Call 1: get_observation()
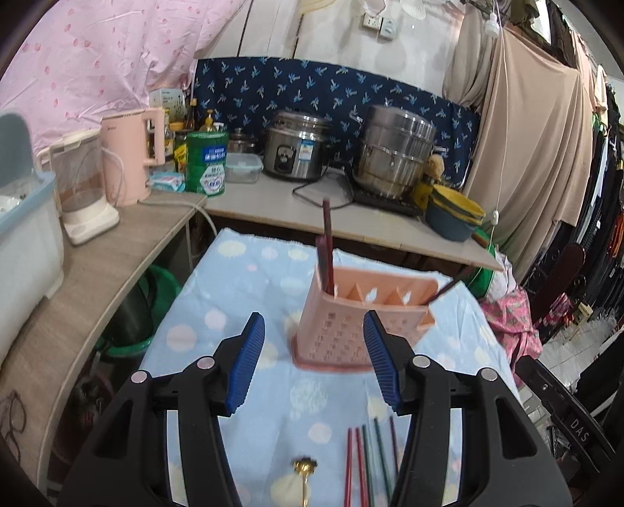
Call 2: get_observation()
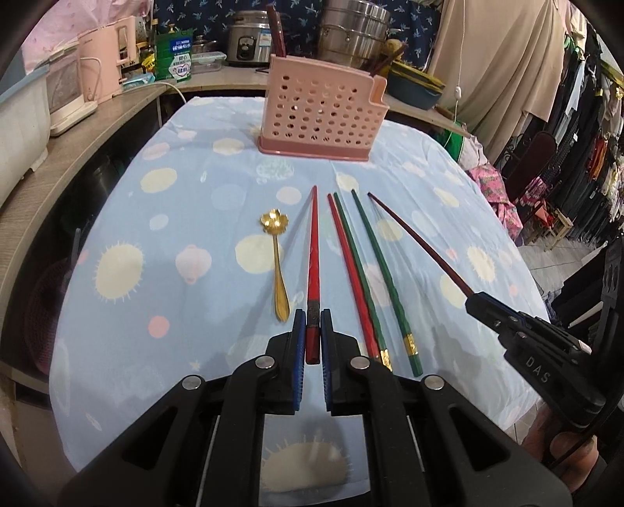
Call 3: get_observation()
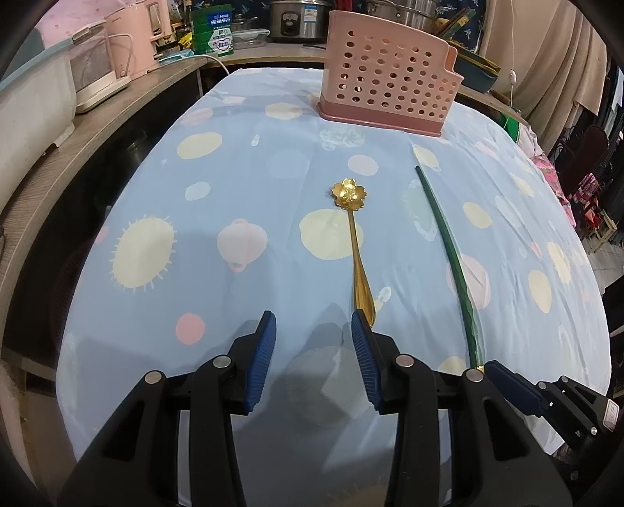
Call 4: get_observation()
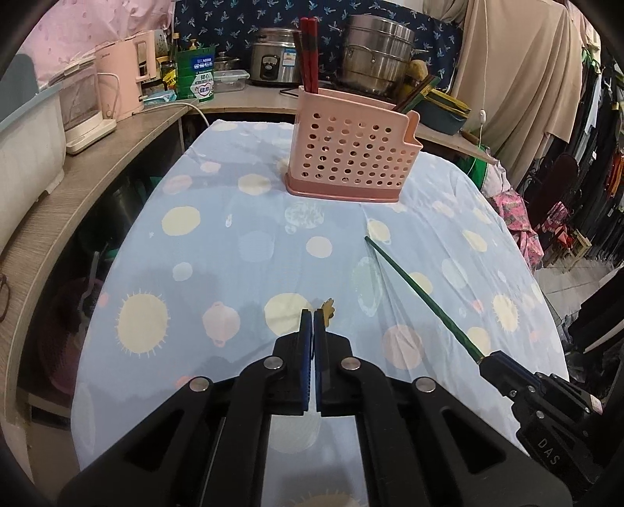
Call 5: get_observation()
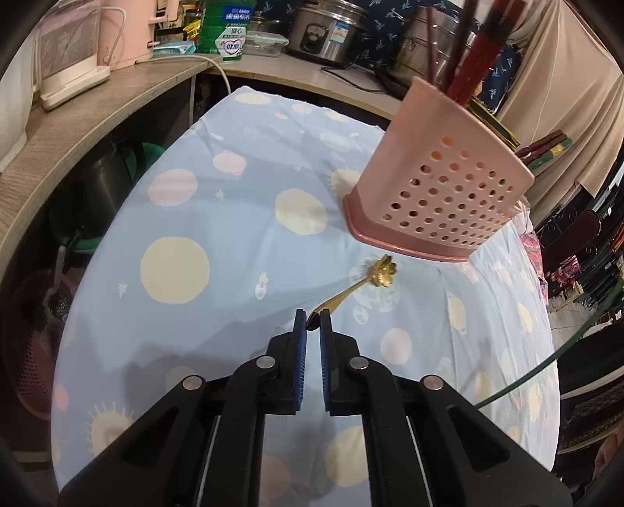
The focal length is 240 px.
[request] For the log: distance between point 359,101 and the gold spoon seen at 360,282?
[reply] About 44.0 centimeters.
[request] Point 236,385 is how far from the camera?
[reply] 6.3 centimeters, roughly.
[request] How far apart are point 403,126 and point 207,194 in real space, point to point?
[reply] Close to 16.9 centimeters.
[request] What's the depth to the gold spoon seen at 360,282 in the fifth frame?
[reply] 19.1 centimeters, roughly.
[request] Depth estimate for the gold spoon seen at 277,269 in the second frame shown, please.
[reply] The depth is 21.6 centimeters.
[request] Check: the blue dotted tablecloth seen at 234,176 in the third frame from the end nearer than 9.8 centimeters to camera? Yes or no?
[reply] No
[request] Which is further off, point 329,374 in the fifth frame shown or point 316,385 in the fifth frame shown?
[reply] The farther one is point 316,385 in the fifth frame shown.
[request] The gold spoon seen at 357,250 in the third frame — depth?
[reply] Depth: 16.4 centimeters.
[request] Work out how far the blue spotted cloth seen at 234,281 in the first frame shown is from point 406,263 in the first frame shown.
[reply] Estimated: 64.4 centimeters.
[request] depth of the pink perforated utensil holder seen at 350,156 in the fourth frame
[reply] About 29.4 centimeters.
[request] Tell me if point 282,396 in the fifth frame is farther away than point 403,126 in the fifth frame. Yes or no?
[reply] No
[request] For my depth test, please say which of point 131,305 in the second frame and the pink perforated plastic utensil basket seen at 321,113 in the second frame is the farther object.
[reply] Probably the pink perforated plastic utensil basket seen at 321,113 in the second frame.
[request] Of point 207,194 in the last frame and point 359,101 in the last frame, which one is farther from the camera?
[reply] Point 359,101 in the last frame is deeper.
